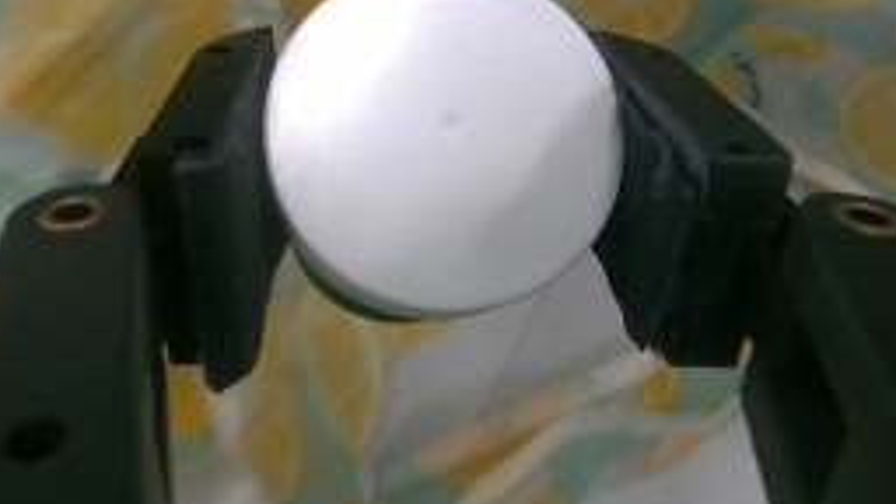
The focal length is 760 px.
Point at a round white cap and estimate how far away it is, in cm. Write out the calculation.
Pixel: (442, 124)
Endpoints: (272, 163), (615, 114)
Size in the image = √((615 - 272)² + (163 - 114)²) = 346 px
True size ≈ 4.2 cm
Distance = focal length · true size / size in the image = 760 · 4.2 / 346 = 9.2 cm
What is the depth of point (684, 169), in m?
0.079
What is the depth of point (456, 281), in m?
0.085
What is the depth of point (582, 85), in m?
0.092
